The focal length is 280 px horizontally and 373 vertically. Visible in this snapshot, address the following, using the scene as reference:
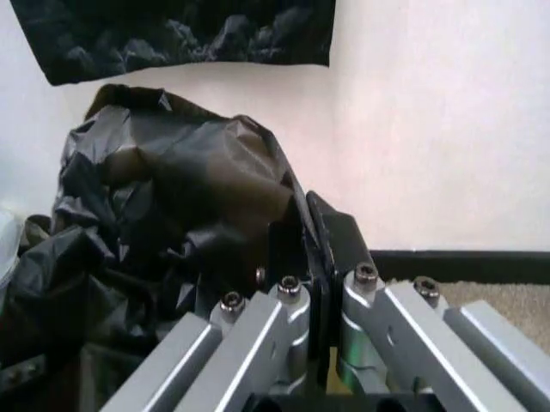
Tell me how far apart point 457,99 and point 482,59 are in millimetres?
37

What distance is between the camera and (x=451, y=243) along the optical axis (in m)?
0.424

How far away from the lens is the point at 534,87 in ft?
1.008

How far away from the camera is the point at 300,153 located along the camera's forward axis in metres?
0.384

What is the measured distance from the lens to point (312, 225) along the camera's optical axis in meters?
0.122

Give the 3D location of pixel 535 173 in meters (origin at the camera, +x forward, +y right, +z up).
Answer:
(0.355, 0.339, 0.032)

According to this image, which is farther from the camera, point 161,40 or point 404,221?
point 404,221

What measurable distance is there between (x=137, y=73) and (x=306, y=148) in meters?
0.231

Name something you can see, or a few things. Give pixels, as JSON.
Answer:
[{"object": "bag", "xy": [172, 214]}]

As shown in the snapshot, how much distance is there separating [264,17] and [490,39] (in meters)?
0.239

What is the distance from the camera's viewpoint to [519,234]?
401mm

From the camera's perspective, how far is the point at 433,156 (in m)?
0.361

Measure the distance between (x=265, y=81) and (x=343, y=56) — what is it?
93mm

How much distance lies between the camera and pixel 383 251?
1.459ft

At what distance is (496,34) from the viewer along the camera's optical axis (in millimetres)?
289

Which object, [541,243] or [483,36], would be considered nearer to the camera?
[483,36]

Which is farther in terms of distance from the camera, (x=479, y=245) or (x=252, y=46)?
(x=479, y=245)

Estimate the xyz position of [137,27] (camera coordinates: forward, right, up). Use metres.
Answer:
(0.304, -0.148, 0.148)
